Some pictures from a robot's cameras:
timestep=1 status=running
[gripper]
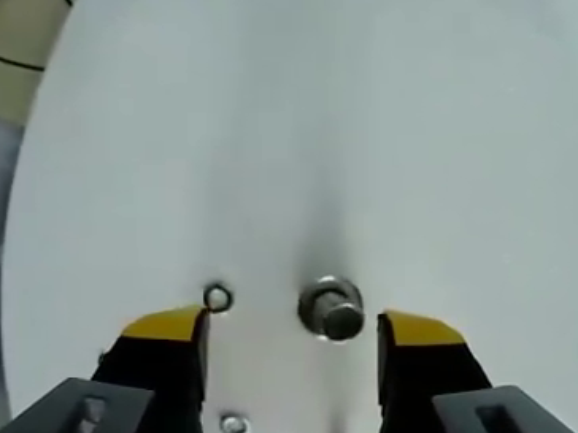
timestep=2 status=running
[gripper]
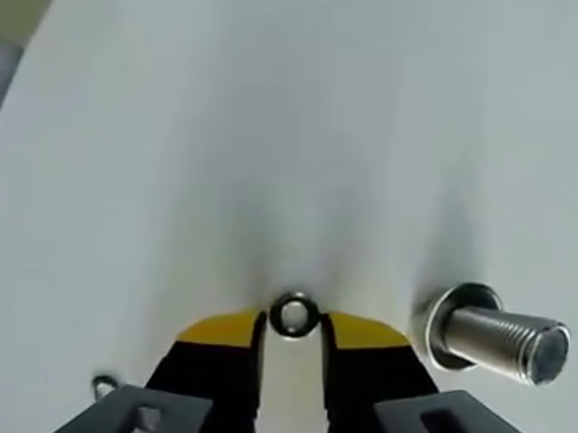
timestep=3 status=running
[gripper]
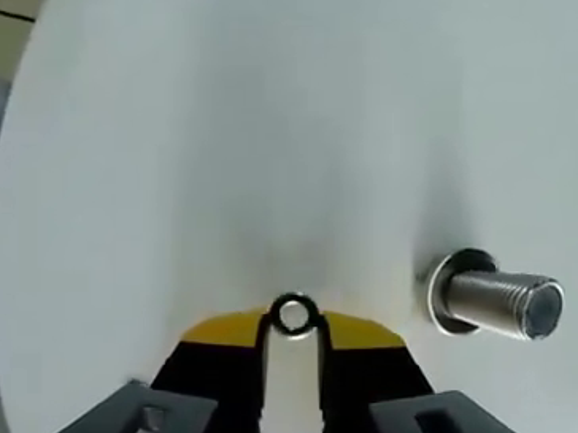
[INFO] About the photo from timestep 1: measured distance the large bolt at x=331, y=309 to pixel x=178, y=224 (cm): 11.7
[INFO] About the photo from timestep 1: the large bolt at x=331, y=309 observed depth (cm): 13.5
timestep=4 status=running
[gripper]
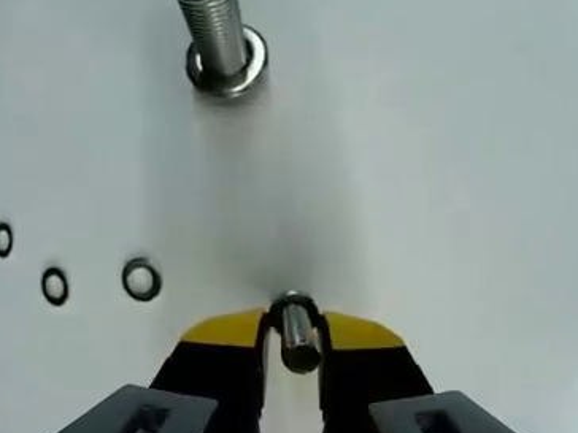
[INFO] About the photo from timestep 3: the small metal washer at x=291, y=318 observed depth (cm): 13.3
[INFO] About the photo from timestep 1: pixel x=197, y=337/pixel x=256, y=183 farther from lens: pixel x=256, y=183
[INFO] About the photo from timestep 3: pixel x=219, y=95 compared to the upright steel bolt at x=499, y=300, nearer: upright steel bolt at x=499, y=300
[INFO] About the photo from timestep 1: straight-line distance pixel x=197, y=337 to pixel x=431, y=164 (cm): 18.4
